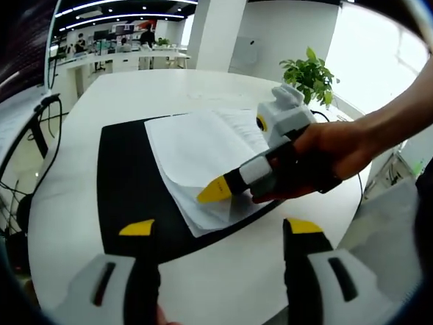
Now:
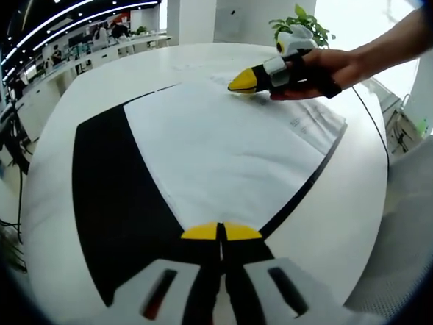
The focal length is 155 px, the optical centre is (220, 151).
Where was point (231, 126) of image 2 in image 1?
[224, 157]
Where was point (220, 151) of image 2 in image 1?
[212, 173]
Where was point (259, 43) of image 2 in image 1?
[270, 78]
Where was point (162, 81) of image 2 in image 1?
[178, 107]
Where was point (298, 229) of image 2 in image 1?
[257, 234]
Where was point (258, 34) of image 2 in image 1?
[272, 66]
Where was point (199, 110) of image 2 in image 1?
[203, 140]
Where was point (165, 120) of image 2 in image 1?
[176, 142]
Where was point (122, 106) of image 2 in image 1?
[143, 121]
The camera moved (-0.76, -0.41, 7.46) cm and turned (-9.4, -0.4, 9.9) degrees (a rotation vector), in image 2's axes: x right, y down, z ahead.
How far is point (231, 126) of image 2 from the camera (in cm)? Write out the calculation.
In image 1: (224, 157)
Lens distortion: small
With the camera's turn undone = (224, 157) rotated by (9.4, 0.4, -9.9) degrees = (224, 131)
Shift in x = 224 - 231 = -7 px, too small to triangulate
Estimated depth: about 21.0 cm
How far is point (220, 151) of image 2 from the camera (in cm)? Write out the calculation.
In image 1: (212, 173)
Lens distortion: small
With the camera's turn undone = (212, 173) rotated by (9.4, 0.4, -9.9) degrees = (215, 148)
Shift in x = 215 - 220 = -5 px, too small to triangulate
Estimated depth: about 17.7 cm
